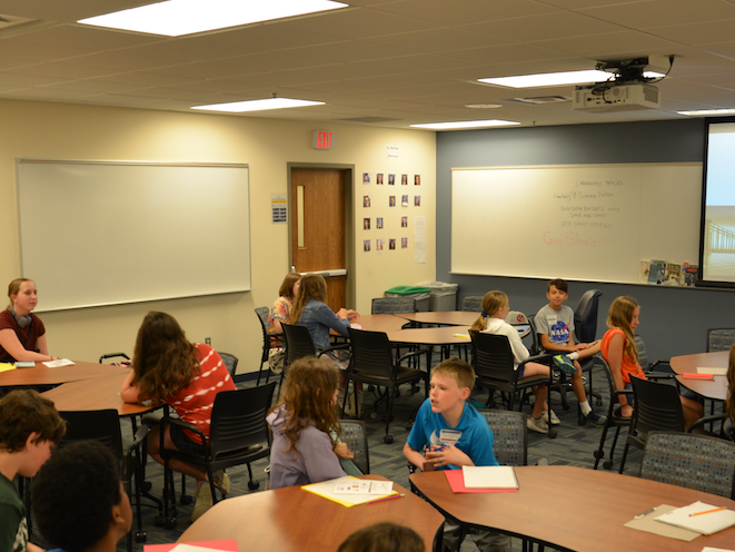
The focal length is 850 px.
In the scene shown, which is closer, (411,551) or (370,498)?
(411,551)

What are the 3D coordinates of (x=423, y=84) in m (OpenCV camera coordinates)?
(0.44, -1.49, 6.74)

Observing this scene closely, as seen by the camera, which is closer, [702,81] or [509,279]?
[702,81]

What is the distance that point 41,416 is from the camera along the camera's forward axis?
269cm

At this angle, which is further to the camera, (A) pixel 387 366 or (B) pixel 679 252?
(B) pixel 679 252

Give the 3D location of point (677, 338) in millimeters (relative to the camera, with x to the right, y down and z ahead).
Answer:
(3670, 747, 9849)

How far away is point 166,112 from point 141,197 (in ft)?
3.01

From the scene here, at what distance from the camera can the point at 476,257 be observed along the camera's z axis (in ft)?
38.3

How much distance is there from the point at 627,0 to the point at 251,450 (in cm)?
314

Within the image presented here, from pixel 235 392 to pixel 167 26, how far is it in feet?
6.41

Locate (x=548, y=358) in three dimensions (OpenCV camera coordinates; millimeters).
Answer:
(1548, 711, 7133)

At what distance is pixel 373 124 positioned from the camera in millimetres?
10715

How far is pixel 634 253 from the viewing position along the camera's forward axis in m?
10.2

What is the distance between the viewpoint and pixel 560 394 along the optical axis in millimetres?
8200

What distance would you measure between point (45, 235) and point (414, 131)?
5363mm

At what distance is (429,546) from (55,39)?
3.45 meters

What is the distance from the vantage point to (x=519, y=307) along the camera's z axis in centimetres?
1123

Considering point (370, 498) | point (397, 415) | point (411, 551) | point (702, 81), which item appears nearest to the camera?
point (411, 551)

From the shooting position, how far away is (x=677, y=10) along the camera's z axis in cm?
397

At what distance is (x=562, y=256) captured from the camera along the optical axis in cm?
1080

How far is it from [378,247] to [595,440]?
500 cm

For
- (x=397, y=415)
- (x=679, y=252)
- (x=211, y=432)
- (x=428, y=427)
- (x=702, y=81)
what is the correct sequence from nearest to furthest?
(x=428, y=427) < (x=211, y=432) < (x=702, y=81) < (x=397, y=415) < (x=679, y=252)

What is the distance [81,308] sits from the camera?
8.25 m
